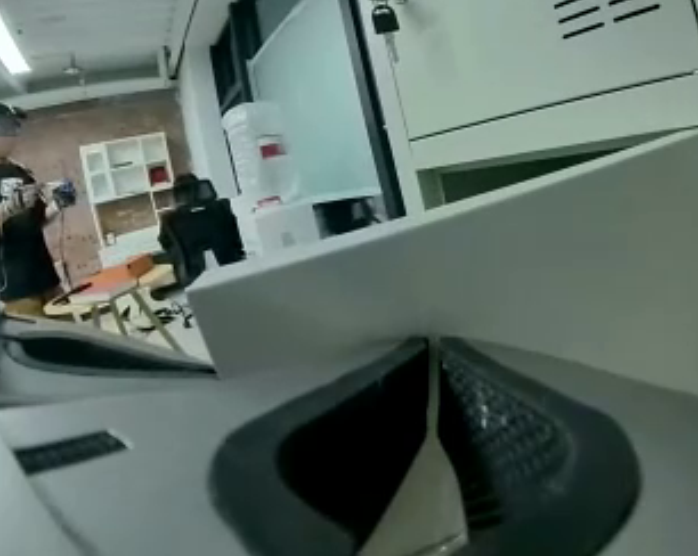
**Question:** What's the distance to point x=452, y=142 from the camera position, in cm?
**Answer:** 26.7 centimeters.

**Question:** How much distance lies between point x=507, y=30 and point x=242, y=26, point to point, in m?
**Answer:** 3.056 meters.

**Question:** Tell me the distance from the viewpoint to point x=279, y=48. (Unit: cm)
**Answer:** 199.0 centimeters.

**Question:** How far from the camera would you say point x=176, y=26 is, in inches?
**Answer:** 109.7 inches.

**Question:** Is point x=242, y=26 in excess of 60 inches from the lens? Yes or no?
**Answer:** Yes.

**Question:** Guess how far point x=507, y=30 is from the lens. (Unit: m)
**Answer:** 0.180 meters.

